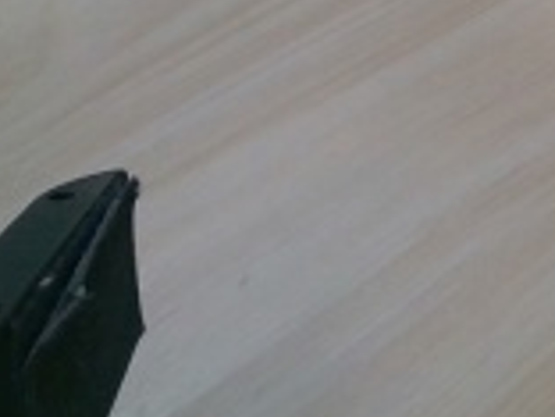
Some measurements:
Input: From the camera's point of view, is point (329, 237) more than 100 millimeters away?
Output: Yes.
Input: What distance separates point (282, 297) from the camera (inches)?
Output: 6.8 inches.
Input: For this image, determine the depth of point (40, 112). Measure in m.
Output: 0.186 meters.
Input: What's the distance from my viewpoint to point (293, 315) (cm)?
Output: 17.2 centimeters.
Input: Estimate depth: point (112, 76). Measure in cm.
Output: 19.4 centimeters.
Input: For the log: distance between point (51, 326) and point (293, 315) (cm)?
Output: 10.2 centimeters.
